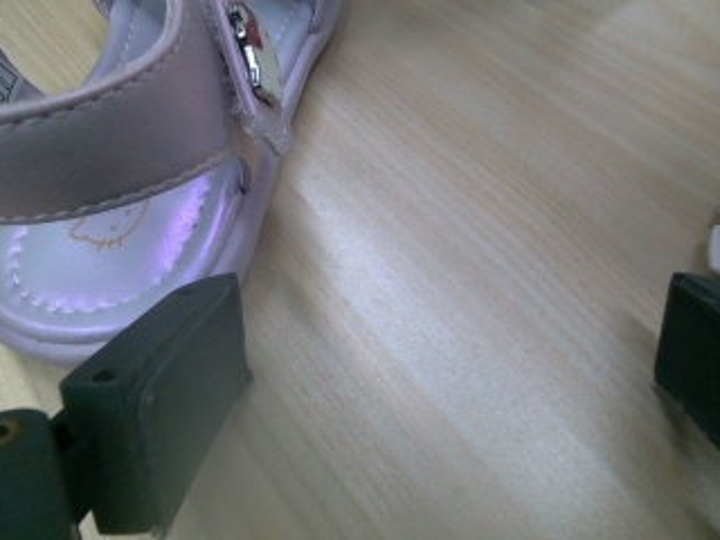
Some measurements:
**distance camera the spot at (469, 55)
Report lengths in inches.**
roughly 5.6in

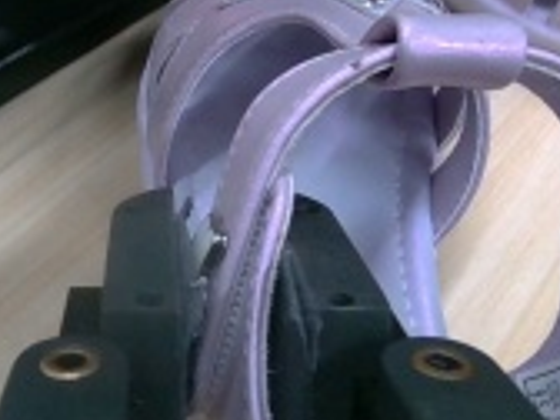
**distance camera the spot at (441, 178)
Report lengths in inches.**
roughly 5.6in

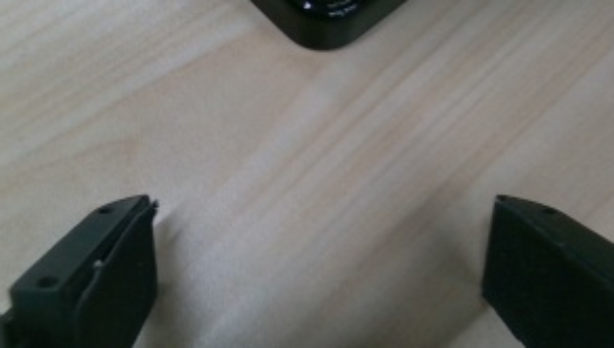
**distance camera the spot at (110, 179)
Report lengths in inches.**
roughly 4.3in

